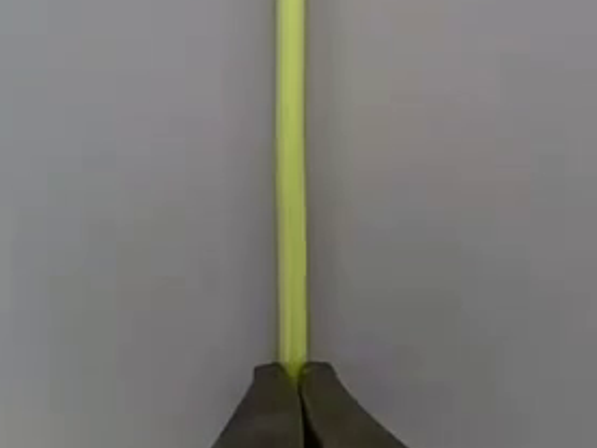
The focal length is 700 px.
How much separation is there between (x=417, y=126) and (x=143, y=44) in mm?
41

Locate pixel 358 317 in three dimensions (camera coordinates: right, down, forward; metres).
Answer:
(0.009, 0.015, 0.107)

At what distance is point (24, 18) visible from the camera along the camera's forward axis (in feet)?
0.323

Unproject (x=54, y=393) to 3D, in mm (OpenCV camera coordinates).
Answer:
(-38, 26, 102)

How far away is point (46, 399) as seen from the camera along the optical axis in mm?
102

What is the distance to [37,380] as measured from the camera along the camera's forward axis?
0.102 meters

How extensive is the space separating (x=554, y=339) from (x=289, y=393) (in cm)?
4.3

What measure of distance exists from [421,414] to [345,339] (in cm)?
1.7

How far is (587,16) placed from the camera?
104mm

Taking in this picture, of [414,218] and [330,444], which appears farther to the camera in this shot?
[414,218]

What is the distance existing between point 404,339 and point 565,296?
0.025m

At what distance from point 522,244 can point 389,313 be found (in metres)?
0.022

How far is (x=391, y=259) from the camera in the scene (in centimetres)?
10.6

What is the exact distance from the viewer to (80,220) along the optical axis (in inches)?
3.96

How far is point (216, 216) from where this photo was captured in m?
0.102

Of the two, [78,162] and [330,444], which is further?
[78,162]

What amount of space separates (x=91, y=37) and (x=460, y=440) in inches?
3.23

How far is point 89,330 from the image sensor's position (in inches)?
4.01

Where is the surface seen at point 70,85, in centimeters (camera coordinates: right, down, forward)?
(-3.3, -2.0, 9.9)

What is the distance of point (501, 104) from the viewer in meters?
0.105

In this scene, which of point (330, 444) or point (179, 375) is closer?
point (330, 444)
